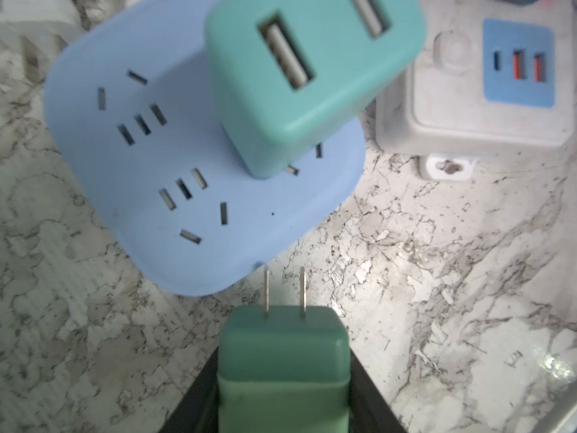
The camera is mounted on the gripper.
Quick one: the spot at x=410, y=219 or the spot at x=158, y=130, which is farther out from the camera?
The spot at x=410, y=219

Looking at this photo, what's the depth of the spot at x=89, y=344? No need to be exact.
4 inches

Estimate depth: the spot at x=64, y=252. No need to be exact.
4 inches

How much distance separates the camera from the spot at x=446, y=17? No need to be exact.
4 inches

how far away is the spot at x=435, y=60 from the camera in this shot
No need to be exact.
4 inches

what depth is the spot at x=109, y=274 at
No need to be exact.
4 inches

